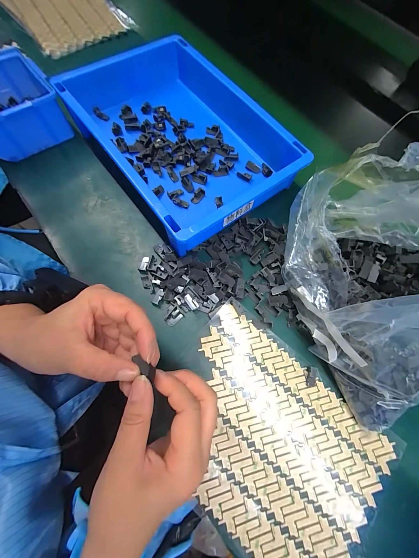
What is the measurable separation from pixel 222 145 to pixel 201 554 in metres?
0.836

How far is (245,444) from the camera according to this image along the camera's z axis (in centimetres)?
24.2

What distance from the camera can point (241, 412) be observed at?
0.825 ft

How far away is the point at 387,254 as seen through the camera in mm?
262

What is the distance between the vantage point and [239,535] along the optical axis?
0.215 metres

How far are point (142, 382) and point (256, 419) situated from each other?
0.149 m

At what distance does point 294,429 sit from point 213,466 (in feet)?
0.301

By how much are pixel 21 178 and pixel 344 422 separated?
52.2cm

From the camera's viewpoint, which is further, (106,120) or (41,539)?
(106,120)

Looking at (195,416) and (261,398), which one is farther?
(261,398)

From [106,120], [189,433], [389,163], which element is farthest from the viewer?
[106,120]

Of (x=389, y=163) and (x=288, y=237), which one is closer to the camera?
(x=389, y=163)

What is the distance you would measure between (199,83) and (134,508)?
0.522 m

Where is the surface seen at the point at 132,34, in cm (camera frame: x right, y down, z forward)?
(-15.1, -49.4, 47.1)

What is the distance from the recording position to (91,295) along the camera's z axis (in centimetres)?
18.9

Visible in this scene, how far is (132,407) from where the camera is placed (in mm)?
163

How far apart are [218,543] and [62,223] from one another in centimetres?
73.4

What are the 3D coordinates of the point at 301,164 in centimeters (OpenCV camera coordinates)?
(11.7, -14.4, 28.0)

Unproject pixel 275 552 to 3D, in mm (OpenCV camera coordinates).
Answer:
(63, 251, 214)

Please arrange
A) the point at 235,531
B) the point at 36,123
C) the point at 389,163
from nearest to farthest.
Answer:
the point at 389,163 → the point at 235,531 → the point at 36,123

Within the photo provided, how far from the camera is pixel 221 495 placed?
22.5 cm

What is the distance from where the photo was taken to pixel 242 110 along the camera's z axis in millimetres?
344

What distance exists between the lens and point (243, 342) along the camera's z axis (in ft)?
0.893
